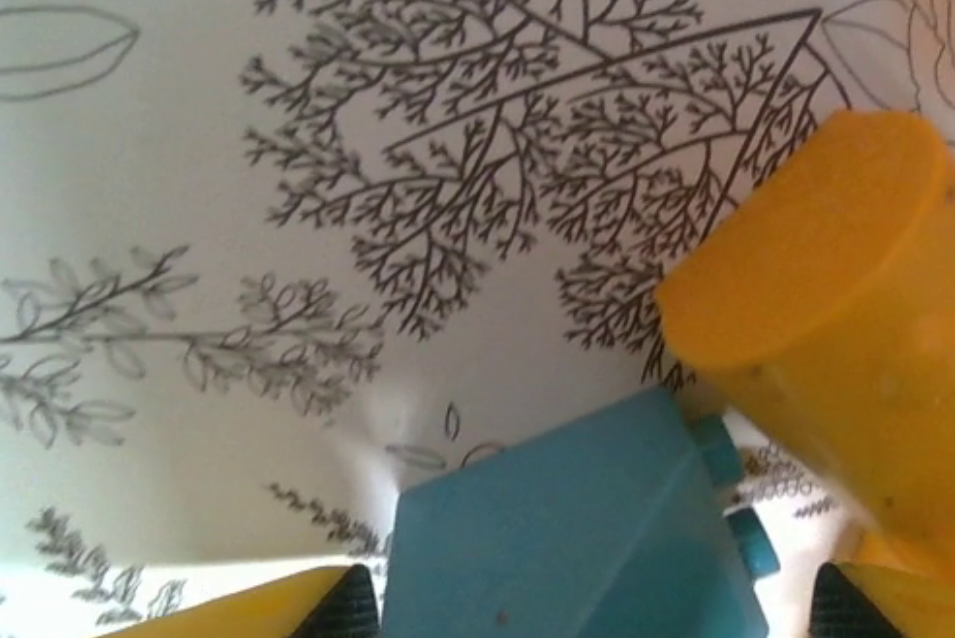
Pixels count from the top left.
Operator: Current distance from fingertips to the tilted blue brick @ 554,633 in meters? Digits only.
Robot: 0.019
